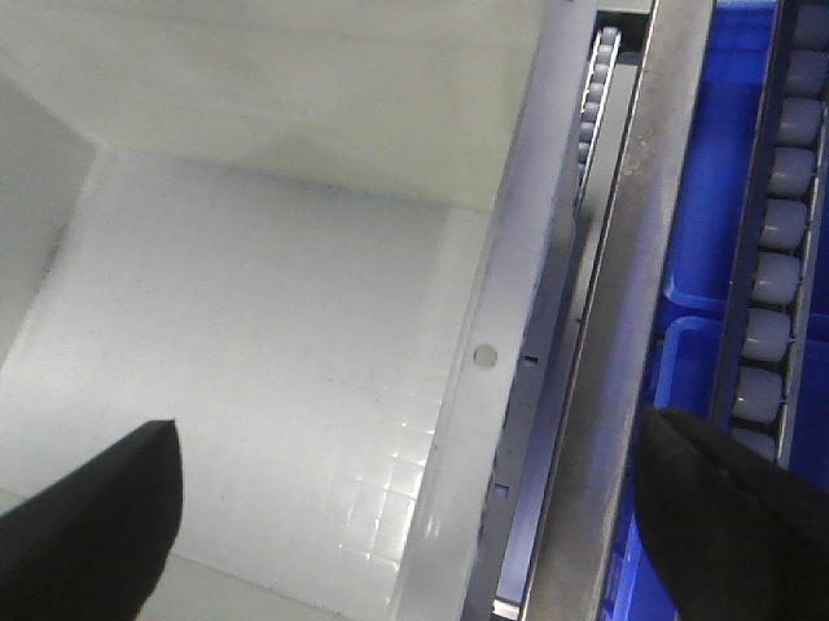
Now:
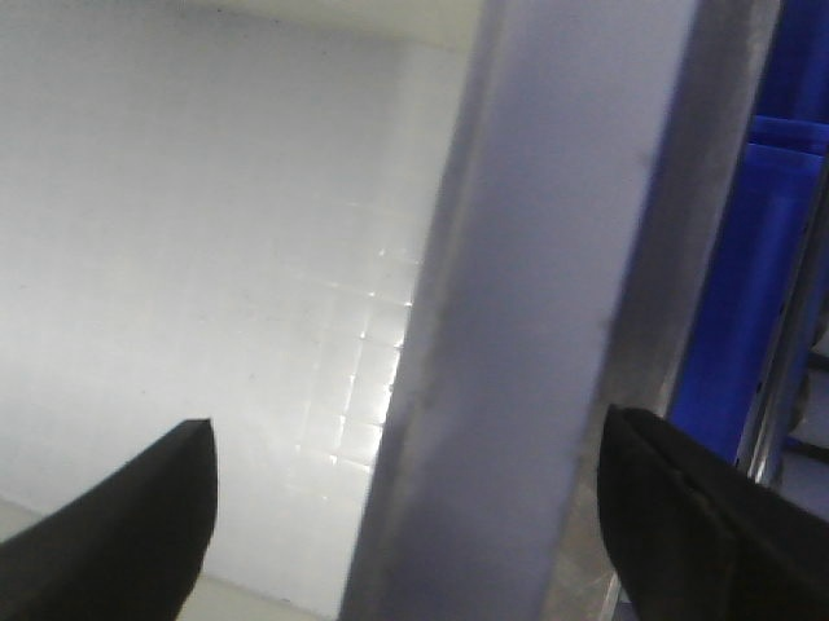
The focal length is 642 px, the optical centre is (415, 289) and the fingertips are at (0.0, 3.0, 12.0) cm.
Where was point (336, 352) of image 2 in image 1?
[392, 407]
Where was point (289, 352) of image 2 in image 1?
[356, 408]
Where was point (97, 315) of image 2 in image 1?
[215, 382]
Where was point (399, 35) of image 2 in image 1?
[445, 202]
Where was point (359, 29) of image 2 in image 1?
[419, 198]
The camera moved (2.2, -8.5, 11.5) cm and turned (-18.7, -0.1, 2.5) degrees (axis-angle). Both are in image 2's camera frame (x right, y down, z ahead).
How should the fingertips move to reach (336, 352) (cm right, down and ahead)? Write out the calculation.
In image 1: (392, 407)
Lens distortion: small
Corrected for the turn = (392, 407) rotated by (18.7, 0.1, -2.5) degrees = (394, 196)
Shift in y = 196 - 352 = -156 px
Pixels from centre = 196 - 289 = -93 px
Depth = (focal length * move down - pixels from centre * move ahead) / shift = (642 * (-8.5) - (-93) * 11.5) / (-156) = (-5457 - (-1069.5)) / (-156) = -4387.5 / (-156) = 28.1 cm
Right of the camera = (x - centre x) * depth / focal length = (336 - 415) * 28.1 / 642 = -3.5 cm
Down from the camera = (y - centre y) * depth / focal length = (352 - 289) * 28.1 / 642 = 2.8 cm
Offset = (right, down, depth) - fingertips = (-3.5, 2.8, 28.1) - (0.0, 3.0, 12.0) = (-3.5, -0.2, 16.1) cm
Is that point where the fingertips would close? no
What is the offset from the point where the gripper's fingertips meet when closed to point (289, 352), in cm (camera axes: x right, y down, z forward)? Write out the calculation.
In image 1: (356, 408)
Lens distortion: small
Corrected for the turn = (356, 408) rotated by (18.7, 0.1, -2.5) degrees = (358, 199)
Shift in y = 199 - 352 = -153 px
Pixels from centre = 199 - 289 = -90 px
Depth = (focal length * move down - pixels from centre * move ahead) / shift = (642 * (-8.5) - (-90) * 11.5) / (-153) = (-5457 - (-1035)) / (-153) = -4422 / (-153) = 28.9 cm
Right of the camera = (x - centre x) * depth / focal length = (289 - 415) * 28.9 / 642 = -5.7 cm
Down from the camera = (y - centre y) * depth / focal length = (352 - 289) * 28.9 / 642 = 2.8 cm
Offset = (right, down, depth) - fingertips = (-5.7, 2.8, 28.9) - (0.0, 3.0, 12.0) = (-5.7, -0.2, 16.9) cm
Is that point where the fingertips would close? no
